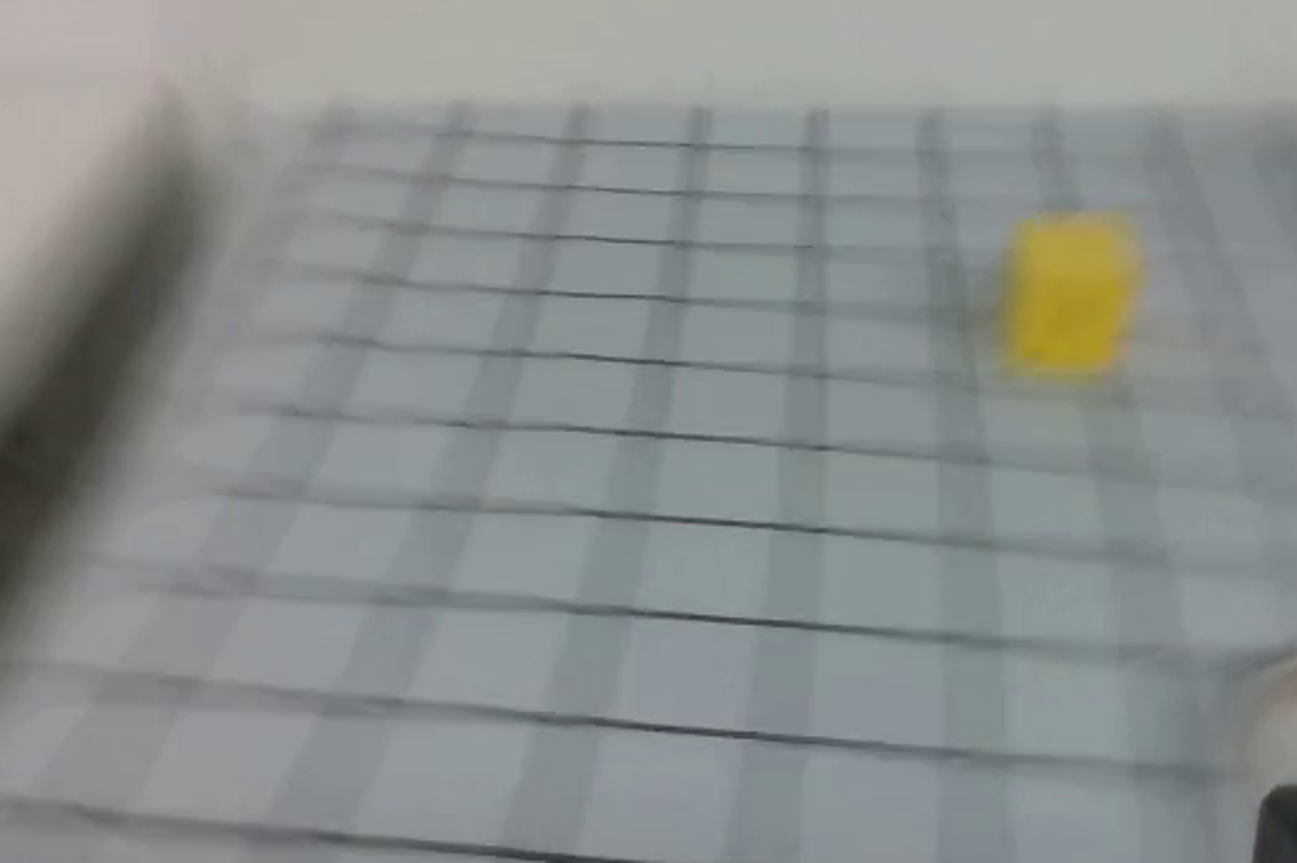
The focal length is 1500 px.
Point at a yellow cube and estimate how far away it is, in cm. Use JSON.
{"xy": [1072, 288], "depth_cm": 47.3}
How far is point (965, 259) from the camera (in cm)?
55.4
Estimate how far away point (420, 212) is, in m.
0.56
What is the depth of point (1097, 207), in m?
0.59
